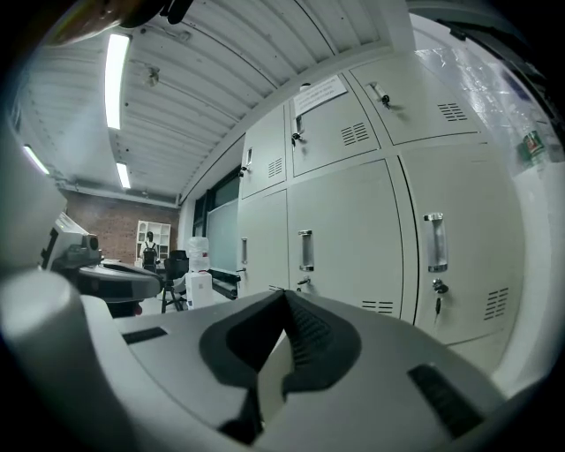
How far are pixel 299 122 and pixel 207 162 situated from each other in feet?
8.397

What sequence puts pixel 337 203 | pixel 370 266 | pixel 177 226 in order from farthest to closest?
pixel 177 226 > pixel 337 203 > pixel 370 266

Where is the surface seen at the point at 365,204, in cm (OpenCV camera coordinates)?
(18.4, -4.9, 27.2)

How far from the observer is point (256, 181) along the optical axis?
54.1 cm

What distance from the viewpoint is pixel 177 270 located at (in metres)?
1.959

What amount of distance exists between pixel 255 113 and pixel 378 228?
193.2 centimetres

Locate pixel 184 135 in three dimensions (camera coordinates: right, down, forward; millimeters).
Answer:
(-1620, -1466, 1607)

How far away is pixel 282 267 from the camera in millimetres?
403

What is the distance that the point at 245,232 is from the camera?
0.544 metres

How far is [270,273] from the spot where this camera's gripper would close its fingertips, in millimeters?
344

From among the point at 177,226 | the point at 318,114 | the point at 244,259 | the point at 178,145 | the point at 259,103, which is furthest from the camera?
the point at 177,226

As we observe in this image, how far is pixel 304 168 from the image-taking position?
39.3cm

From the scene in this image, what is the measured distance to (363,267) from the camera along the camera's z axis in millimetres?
262

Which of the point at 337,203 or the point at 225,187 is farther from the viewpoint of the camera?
the point at 225,187

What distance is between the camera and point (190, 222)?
3.393m

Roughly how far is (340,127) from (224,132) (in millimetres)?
2158

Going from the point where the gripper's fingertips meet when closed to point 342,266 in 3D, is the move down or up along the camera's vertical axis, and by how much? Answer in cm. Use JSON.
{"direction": "down", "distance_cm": 4.1}

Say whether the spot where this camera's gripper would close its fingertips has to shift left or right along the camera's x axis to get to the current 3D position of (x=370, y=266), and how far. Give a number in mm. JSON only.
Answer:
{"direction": "right", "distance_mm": 192}

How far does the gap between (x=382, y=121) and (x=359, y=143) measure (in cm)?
9.4

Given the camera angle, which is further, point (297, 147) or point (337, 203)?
point (297, 147)

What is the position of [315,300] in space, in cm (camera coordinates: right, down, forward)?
(2.2, 5.3, 8.6)

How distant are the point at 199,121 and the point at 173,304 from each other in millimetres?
3211

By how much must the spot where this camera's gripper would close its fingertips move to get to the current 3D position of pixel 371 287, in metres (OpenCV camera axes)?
(0.195, 0.080, 0.138)

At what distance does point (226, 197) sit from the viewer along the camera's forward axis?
250.9cm

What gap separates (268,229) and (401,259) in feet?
1.254

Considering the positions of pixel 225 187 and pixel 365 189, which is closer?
pixel 365 189

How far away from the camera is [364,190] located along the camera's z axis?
27.7 cm
